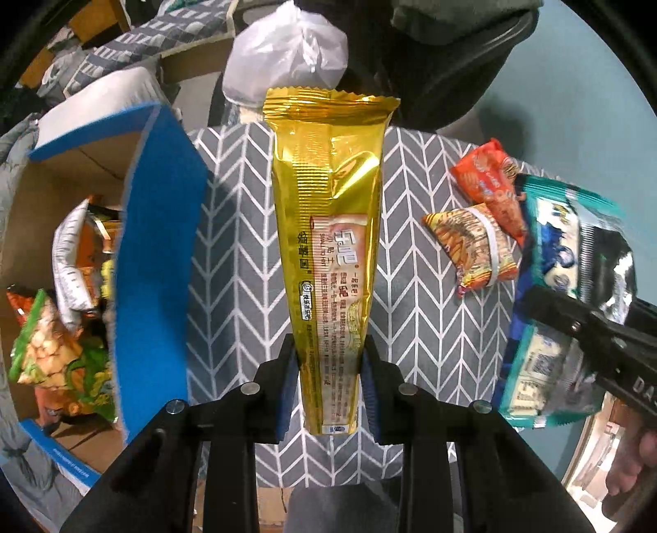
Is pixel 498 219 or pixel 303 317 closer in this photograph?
pixel 303 317

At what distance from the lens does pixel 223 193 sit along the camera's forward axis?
0.22 m

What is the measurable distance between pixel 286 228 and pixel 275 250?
0.14 metres

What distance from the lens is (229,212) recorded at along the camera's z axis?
221 mm

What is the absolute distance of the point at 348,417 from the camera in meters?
0.13

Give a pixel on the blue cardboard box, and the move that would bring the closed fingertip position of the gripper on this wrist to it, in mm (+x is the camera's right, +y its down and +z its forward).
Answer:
[160, 254], offset (-114, -50, 17)

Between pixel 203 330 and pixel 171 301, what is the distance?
0.05 m

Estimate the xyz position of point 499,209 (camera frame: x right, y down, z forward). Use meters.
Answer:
(0.199, -0.077, 0.235)

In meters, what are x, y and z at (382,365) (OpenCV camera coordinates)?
(0.022, 0.036, 0.095)

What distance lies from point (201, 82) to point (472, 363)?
1.61m

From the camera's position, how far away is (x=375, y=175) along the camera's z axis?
0.250 ft

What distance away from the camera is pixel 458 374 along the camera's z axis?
23.1 centimetres

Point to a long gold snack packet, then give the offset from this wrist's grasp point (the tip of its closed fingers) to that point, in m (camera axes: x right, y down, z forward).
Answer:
[329, 213], offset (0.001, -0.055, -0.050)

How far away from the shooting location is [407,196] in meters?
0.24

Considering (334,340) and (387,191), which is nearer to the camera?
(334,340)

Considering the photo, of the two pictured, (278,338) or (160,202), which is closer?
(160,202)

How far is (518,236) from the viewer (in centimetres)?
24.8

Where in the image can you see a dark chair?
(452, 53)

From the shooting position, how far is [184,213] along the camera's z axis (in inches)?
7.09

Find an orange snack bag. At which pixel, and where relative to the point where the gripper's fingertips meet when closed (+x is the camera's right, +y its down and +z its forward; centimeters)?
(489,185), offset (18.3, -13.7, 9.8)

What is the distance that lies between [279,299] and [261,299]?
1.7 cm

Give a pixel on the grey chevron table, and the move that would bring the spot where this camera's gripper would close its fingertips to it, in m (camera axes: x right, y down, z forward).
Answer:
[242,263], offset (-0.075, -0.047, 0.088)

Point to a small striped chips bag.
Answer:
(472,246)
